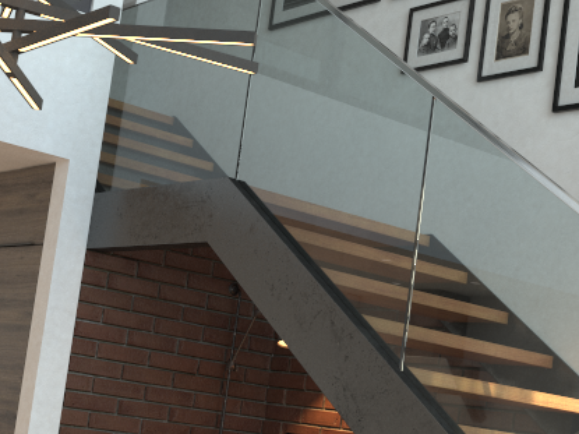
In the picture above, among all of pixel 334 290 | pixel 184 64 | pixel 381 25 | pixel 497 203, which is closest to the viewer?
pixel 497 203

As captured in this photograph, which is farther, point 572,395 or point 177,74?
point 177,74

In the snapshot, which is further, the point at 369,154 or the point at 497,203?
the point at 369,154

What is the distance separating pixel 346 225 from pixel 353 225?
0.12ft

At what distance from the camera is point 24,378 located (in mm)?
5654

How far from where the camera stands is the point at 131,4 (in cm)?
598

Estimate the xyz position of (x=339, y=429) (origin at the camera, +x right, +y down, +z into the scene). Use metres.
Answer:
(0.24, 1.02, 5.98)

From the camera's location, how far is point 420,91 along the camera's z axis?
171 inches

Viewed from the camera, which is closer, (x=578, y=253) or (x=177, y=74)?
(x=578, y=253)

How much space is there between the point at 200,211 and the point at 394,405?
1430 mm

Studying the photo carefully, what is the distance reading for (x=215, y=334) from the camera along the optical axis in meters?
6.24

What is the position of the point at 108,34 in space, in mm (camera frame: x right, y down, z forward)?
(-394, -396, 2680)

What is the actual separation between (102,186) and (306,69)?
4.77 feet

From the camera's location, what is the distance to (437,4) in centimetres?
605

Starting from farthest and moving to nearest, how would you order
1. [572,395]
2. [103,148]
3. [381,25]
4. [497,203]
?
[381,25], [103,148], [497,203], [572,395]

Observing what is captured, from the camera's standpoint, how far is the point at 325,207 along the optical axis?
15.0 feet

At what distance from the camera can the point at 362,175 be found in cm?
447

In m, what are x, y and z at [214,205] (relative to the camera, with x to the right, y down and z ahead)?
(-0.31, -0.05, 5.05)

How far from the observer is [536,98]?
216 inches

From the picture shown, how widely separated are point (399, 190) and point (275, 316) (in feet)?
2.27

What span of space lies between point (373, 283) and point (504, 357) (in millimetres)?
648

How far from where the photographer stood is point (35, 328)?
5667mm

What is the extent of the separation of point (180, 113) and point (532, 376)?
2310 mm
